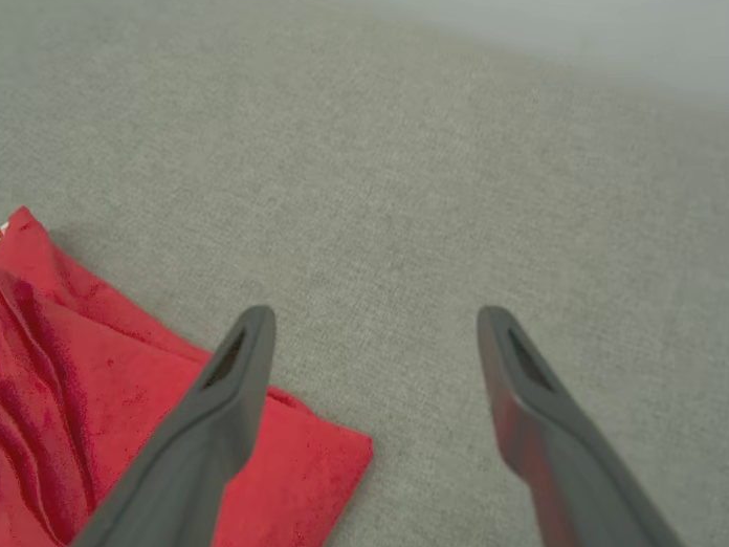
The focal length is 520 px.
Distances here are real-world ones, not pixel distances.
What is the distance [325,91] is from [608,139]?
0.189m

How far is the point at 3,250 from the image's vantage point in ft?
0.835

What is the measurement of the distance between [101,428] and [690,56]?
590 millimetres

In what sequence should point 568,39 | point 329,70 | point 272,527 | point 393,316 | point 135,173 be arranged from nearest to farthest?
point 272,527 → point 393,316 → point 135,173 → point 329,70 → point 568,39

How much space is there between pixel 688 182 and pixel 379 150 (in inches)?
7.51

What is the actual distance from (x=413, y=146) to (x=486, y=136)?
4.8 cm

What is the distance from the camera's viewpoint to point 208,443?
74mm

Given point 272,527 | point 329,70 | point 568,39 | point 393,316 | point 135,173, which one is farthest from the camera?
point 568,39

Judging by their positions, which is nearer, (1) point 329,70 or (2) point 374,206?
(2) point 374,206

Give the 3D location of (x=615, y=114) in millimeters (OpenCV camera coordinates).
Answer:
(170, -108, 345)

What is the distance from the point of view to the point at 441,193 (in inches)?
11.82

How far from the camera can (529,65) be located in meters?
0.382

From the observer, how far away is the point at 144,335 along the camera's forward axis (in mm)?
252

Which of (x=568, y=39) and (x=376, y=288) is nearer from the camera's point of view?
(x=376, y=288)

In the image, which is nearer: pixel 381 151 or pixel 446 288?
pixel 446 288

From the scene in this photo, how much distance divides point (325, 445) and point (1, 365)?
0.135 meters

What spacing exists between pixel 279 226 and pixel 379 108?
4.51 inches

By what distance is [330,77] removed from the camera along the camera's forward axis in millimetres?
362

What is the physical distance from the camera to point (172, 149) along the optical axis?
1.064 feet

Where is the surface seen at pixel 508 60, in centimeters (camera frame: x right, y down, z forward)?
(10.8, -16.0, 38.5)

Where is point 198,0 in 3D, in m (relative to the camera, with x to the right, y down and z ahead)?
(-0.137, -0.225, 0.425)

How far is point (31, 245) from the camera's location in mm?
256

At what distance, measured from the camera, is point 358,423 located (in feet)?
0.765
